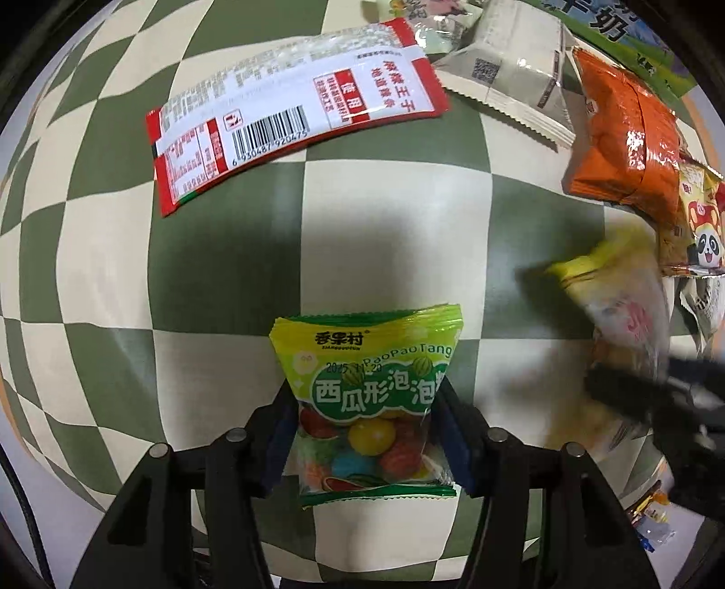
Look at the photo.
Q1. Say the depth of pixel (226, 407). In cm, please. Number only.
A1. 11.5

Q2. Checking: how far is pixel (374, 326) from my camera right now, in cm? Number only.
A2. 9.0

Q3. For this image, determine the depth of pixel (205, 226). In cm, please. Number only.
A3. 10.6

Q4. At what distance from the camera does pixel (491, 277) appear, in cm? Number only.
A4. 11.0

